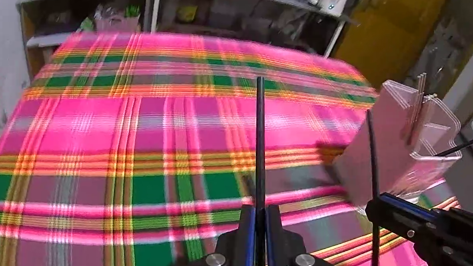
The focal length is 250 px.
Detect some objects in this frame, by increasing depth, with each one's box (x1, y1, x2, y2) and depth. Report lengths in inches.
pink plastic basket: [333, 81, 461, 206], 9.4 in
pink plastic basket: [95, 15, 140, 32], 34.9 in

